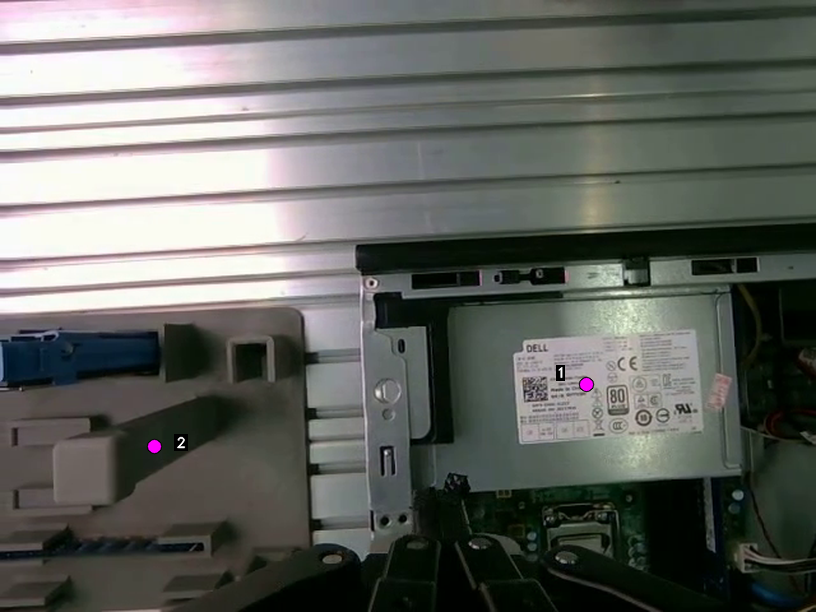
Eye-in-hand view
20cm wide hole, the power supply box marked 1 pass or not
yep

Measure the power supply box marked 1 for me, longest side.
11.0cm

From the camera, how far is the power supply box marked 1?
20.7cm

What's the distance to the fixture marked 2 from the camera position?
26.2cm

